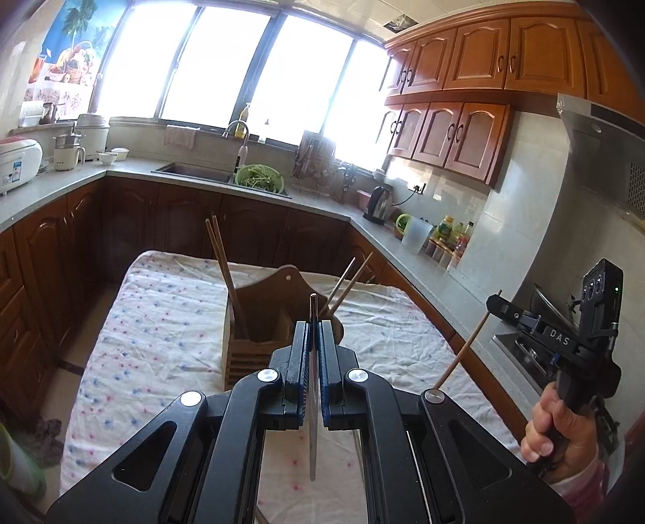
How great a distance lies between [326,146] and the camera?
5.069ft

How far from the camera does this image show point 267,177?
1.440 meters

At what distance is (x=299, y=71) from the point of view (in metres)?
1.515

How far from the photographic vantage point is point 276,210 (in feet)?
4.199

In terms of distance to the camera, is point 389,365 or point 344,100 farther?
point 344,100

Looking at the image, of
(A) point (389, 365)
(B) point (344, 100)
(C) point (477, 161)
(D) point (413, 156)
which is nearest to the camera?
(A) point (389, 365)

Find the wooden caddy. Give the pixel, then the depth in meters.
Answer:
(262, 323), 0.329 meters

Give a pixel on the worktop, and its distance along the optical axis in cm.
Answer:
(161, 323), 37.4 cm

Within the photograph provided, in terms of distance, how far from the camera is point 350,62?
153.4cm

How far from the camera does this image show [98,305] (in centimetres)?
103.3

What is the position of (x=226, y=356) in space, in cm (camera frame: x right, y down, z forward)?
(-10.0, 11.1, 27.3)

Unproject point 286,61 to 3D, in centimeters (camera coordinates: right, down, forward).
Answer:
(-18.3, -158.2, 145.0)

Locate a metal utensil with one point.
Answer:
(313, 403)

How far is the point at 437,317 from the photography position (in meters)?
0.716

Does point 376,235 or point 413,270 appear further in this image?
point 376,235

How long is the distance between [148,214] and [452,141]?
163.3 centimetres

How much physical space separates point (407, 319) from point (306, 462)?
50.7 cm

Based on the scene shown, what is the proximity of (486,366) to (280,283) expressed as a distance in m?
0.592

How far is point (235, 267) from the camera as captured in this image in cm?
59.4

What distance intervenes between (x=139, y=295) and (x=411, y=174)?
189.2cm
